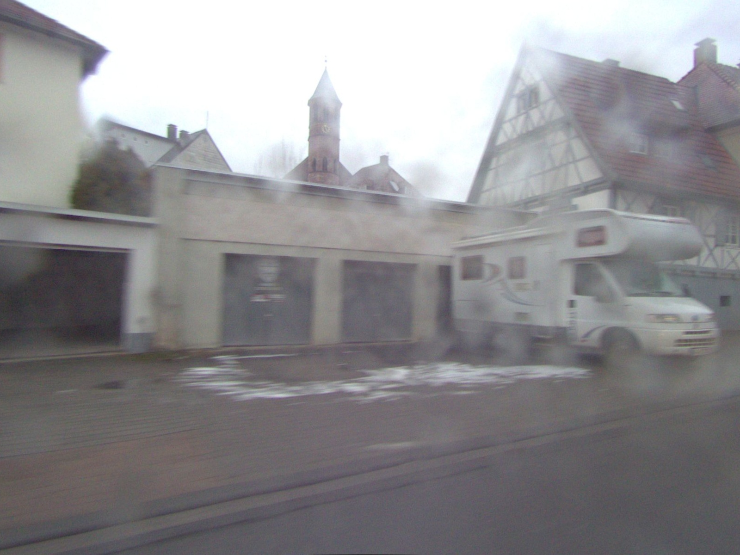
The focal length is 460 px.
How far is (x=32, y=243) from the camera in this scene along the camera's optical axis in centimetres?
849

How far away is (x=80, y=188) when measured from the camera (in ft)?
48.7

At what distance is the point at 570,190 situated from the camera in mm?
16222

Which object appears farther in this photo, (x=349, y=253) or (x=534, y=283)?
(x=349, y=253)

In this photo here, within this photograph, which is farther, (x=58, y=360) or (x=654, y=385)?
(x=58, y=360)

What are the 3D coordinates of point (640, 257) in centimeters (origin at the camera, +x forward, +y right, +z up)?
(940, 555, 38)

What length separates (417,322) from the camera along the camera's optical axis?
13090 millimetres

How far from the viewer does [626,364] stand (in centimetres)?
821

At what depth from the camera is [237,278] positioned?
11.0 m

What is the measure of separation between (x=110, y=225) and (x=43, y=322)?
638 cm

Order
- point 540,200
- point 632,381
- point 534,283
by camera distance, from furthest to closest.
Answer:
point 540,200
point 534,283
point 632,381

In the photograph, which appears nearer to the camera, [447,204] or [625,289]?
[625,289]

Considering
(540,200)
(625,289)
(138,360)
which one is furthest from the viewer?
(540,200)

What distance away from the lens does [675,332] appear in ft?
25.7

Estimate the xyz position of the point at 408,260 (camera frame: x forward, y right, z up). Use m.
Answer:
(12.92, 1.10, 0.46)

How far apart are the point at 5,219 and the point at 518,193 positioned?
54.6ft

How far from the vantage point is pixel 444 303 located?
44.6 ft

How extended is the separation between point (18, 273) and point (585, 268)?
14.8 metres

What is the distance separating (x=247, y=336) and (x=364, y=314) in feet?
10.5

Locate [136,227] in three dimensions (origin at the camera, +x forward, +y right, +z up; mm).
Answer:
(9557, -4915, 1016)

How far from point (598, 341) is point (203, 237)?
863cm

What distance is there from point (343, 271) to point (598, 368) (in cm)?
661

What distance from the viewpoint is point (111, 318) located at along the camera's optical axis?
14.5 meters
